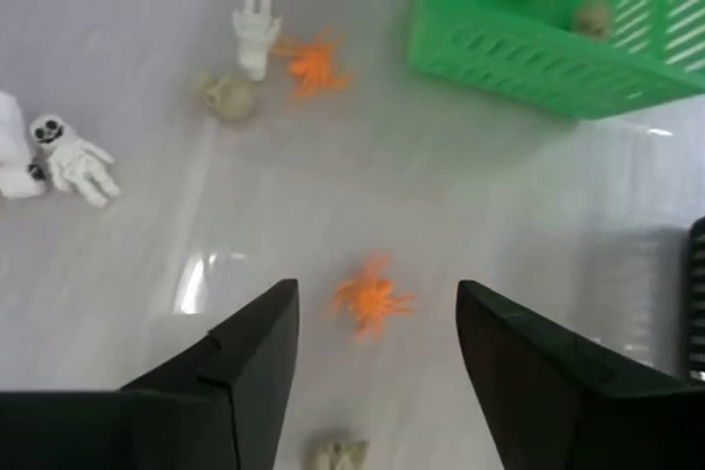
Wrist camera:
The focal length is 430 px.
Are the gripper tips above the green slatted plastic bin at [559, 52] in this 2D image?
no
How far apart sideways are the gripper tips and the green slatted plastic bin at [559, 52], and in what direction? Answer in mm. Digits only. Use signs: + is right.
+58
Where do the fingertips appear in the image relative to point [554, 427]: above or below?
above
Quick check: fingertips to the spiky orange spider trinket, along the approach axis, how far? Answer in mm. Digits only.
46
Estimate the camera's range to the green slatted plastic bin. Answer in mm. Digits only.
135
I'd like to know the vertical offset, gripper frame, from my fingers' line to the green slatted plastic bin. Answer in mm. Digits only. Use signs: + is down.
-62
